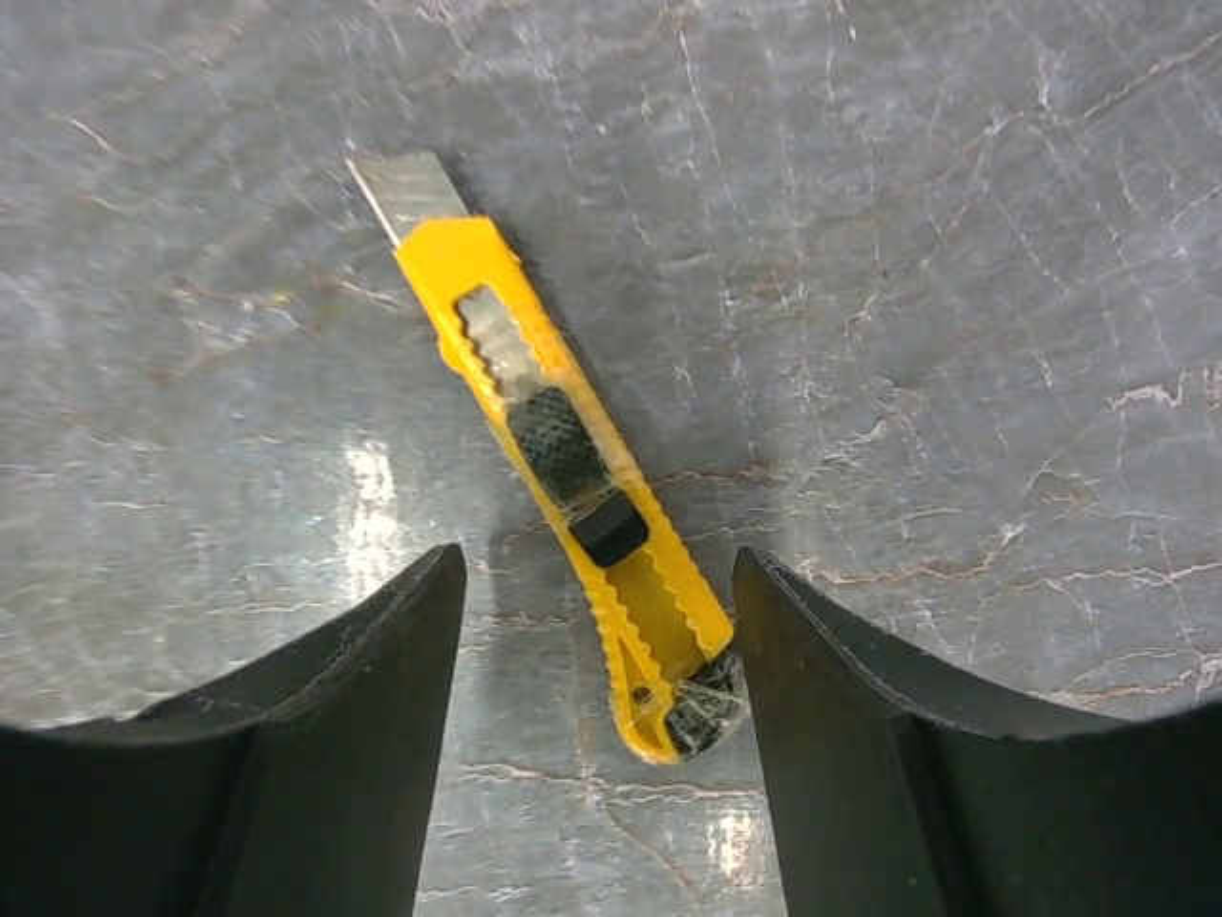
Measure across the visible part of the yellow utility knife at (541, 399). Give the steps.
Actual size ≈ 14.5 cm
Edge pixels: (425, 154), (707, 745)
Size in pixels = √((707 - 425)² + (745 - 154)²) = 655 px
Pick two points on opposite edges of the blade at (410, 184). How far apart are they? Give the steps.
Actual size ≈ 1.8 cm
Edge pixels: (373, 207), (442, 166)
Size in pixels = √((442 - 373)² + (207 - 166)²) = 80 px
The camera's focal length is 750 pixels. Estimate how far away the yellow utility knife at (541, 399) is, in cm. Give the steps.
Depth = focal length × actual size / size in pixels = 750 × 14.5 / 655 = 16.6 cm
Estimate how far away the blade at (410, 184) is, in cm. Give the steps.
Depth = focal length × actual size / size in pixels = 750 × 1.8 / 80 = 16.9 cm
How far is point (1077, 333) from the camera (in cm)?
16.7
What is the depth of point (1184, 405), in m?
0.17
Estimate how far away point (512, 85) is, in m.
0.17
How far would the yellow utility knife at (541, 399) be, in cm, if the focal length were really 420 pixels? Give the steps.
Depth = focal length × actual size / size in pixels = 420 × 14.5 / 655 = 9.3 cm
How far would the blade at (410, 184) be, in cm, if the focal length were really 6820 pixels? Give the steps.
Depth = focal length × actual size / size in pixels = 6820 × 1.8 / 80 = 153.4 cm
